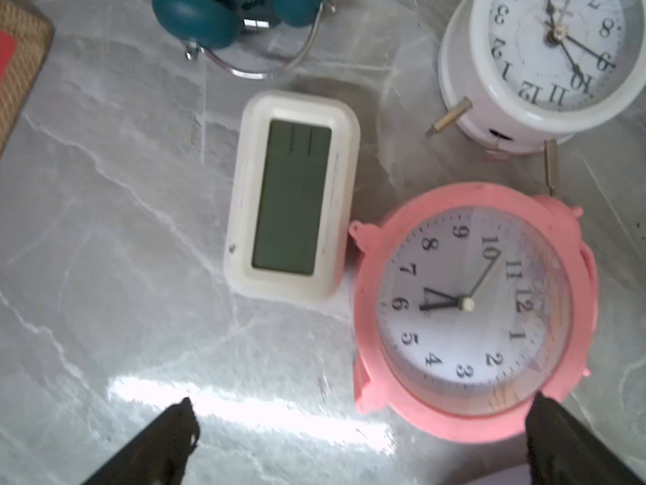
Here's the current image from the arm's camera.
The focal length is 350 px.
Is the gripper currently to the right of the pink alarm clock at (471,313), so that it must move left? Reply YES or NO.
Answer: NO.
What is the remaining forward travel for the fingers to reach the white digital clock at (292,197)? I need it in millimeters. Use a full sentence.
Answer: Looking down the gripper's axis, the fingertips are behind the white digital clock at (292,197) by 86 mm.
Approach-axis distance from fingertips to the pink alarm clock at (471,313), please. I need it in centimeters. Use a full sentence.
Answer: The forward distance from the fingertips along the gripper's pointing direction to the pink alarm clock at (471,313) is 6.9 cm.
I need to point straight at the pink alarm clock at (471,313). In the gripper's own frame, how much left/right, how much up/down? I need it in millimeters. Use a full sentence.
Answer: It's 55 mm right and 22 mm down in the gripper's frame.
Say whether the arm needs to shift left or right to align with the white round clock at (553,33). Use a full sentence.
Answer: In this image, the white round clock at (553,33) sits on the gripper's right.
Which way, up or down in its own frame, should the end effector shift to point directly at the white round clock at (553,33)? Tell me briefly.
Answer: Go up.
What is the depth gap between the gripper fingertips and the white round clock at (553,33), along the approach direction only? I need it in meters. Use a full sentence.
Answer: Along the tool axis, the white round clock at (553,33) sits beyond the tool tip by 0.108 m.
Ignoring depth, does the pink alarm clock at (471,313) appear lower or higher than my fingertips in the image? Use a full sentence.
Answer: In the image, the pink alarm clock at (471,313) appears higher than the fingertips.
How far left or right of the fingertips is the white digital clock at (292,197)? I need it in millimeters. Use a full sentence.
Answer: In the left-right direction, the white digital clock at (292,197) is displaced from the claw by 28 mm left.
